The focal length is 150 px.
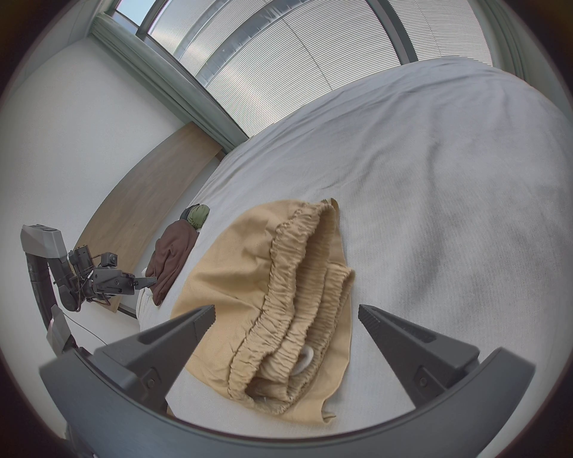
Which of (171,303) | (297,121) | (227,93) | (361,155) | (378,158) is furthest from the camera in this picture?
(227,93)

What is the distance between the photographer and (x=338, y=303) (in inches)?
4.45

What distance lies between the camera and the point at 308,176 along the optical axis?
0.28 metres

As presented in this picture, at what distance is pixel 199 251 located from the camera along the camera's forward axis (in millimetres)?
411

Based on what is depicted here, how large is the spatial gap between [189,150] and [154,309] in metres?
1.16

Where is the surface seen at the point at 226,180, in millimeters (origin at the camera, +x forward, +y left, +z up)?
(661, 274, 226)

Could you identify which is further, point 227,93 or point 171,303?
point 227,93

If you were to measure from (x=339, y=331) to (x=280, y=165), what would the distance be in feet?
1.25

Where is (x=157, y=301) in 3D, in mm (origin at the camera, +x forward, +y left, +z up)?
(372, 408, -227)

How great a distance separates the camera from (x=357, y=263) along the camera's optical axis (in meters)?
0.14

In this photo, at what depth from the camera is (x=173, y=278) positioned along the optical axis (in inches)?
16.27

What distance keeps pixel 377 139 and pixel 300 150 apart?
20.1 cm

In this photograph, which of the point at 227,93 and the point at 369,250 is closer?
the point at 369,250

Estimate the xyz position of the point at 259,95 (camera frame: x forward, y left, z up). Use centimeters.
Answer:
(94.0, 20.1, 102.2)

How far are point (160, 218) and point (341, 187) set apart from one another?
1084mm

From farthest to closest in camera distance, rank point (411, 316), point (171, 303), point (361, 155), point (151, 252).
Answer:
point (151, 252)
point (171, 303)
point (361, 155)
point (411, 316)

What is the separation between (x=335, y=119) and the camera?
1.232 ft

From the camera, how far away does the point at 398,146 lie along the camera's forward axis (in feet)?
0.60

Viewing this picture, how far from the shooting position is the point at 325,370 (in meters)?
0.10

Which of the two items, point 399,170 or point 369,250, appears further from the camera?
point 399,170

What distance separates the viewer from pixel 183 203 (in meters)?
0.98

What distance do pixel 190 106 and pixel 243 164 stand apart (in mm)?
982

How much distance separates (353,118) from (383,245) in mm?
363
